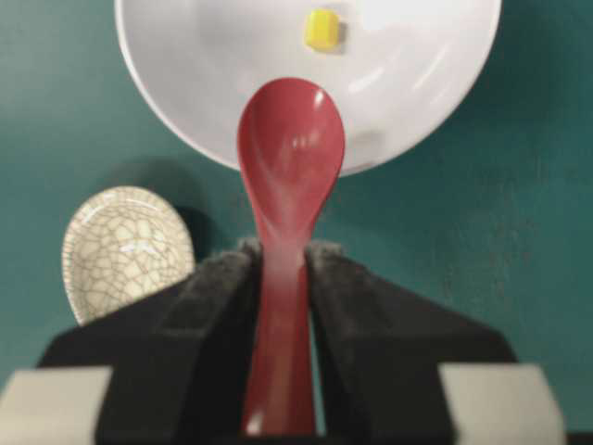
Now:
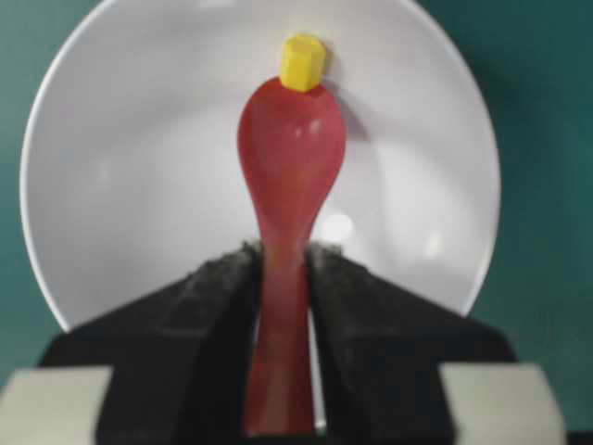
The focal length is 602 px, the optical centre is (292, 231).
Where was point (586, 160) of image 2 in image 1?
[571, 18]
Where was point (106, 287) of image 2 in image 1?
[172, 71]
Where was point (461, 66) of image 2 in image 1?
out of view
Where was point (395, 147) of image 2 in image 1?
out of view
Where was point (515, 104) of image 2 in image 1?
out of view
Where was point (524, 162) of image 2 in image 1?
[520, 18]
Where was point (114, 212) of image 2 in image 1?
[181, 21]
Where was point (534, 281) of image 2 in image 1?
[527, 118]
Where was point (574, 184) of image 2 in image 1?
[562, 37]
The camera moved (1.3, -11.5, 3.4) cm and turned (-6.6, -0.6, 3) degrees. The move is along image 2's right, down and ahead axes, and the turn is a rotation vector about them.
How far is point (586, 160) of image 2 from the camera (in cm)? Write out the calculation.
Match in image 1: (571, 18)
Lens distortion: small
Corrected for the turn = (571, 18) rotated by (6.6, 0.6, -3) degrees = (579, -81)
Shift in y = -81 - 160 = -241 px
Pixels from centre = -81 - 231 = -312 px
Depth = (focal length * move down - pixels from centre * move ahead) / shift = (602 * (-11.5) - (-312) * 3.4) / (-241) = (-6923 - (-1060.8)) / (-241) = -5862.2 / (-241) = 24.3 cm
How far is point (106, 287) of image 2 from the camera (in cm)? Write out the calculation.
Match in image 1: (172, 71)
Lens distortion: small
Corrected for the turn = (172, 71) rotated by (6.6, 0.6, -3) degrees = (164, 1)
Shift in y = 1 - 287 = -286 px
Pixels from centre = 1 - 231 = -230 px
Depth = (focal length * move down - pixels from centre * move ahead) / shift = (602 * (-11.5) - (-230) * 3.4) / (-286) = (-6923 - (-782)) / (-286) = -6141 / (-286) = 21.5 cm
